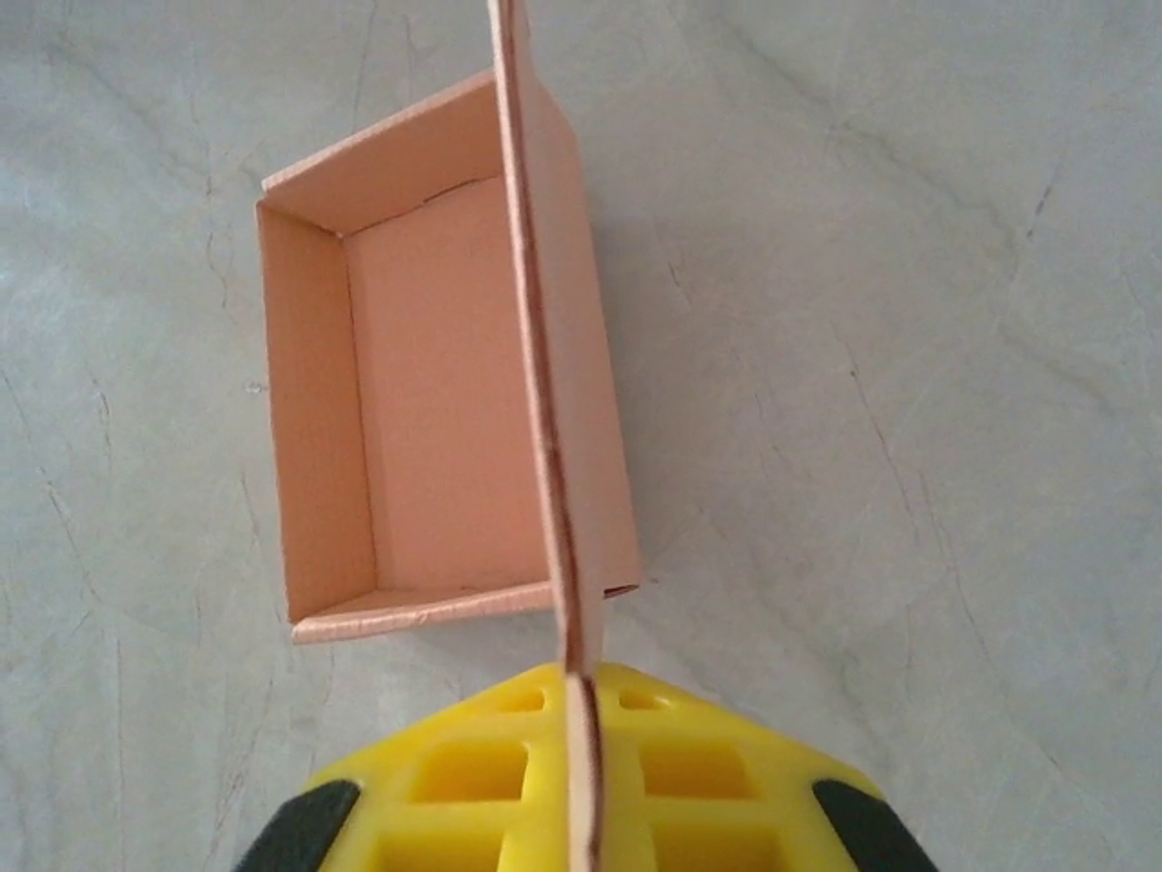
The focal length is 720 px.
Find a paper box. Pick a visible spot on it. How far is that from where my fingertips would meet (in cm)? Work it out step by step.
Where the fingertips would meet: pixel (583, 707), depth: about 9.3 cm
Paper box: pixel (449, 458), depth: about 25.0 cm
Forward = object depth - fingertip depth = 25.0 - 9.3 = 15.7 cm
Right of the fingertips: about -4.5 cm
Down from the fingertips: about -2.8 cm
Straight-line distance = sqrt(forward^2 + right^2 + down^2) = sqrt(15.7^2 + (-4.5)^2 + (-2.8)^2) = 16.6 cm
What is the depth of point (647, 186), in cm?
25.1
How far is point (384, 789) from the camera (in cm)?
6.4
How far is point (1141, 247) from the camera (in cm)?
21.2
